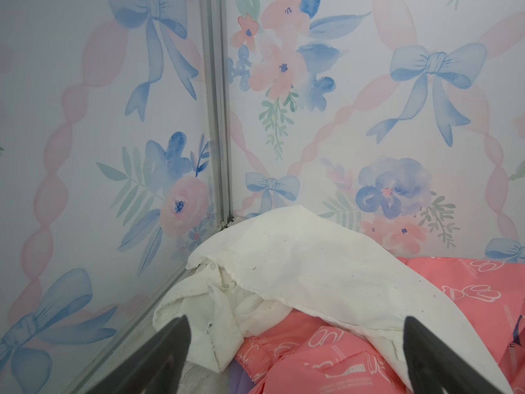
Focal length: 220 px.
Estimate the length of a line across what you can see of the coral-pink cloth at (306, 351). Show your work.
True span ≈ 16.7 cm
Edges: (238, 351), (377, 351)
Apparent span = 377 - 238 = 139 px
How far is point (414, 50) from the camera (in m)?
0.37
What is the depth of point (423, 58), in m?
0.38
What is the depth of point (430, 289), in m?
0.32
